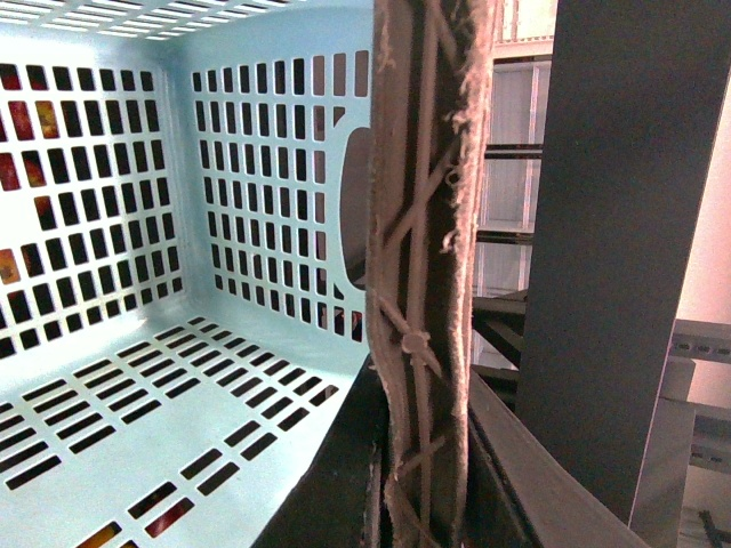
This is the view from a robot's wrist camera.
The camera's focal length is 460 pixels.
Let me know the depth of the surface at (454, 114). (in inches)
2.7
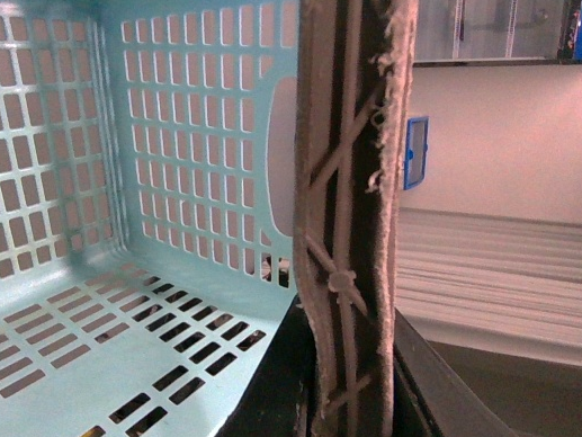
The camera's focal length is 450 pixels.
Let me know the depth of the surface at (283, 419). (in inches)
2.5
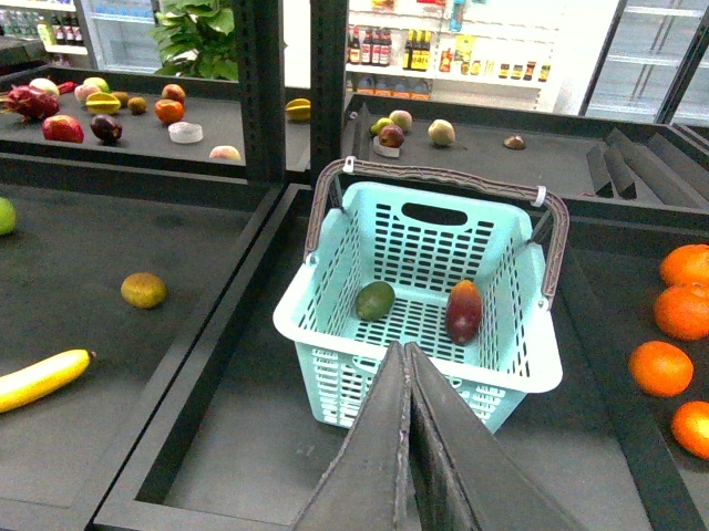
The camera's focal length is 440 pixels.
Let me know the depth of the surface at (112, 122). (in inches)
50.8
